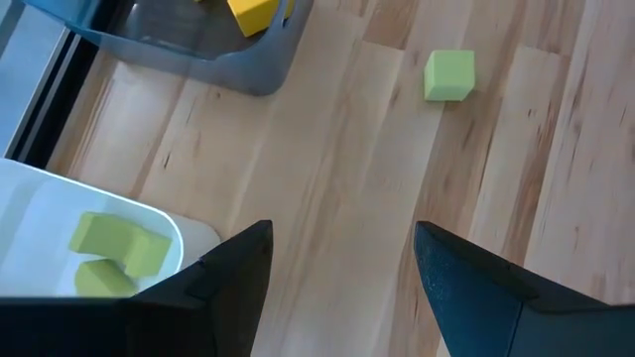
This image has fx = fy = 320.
To bring the jaws onto the light green cube-like block seen at (x=450, y=72) vertically in the wrist view, the gripper should travel 5 cm up.
The axial distance from the jaws to the white bin seen at (x=45, y=199) is 16 cm.
From the hand's current position, the light green cube-like block seen at (x=450, y=72) is to the right.
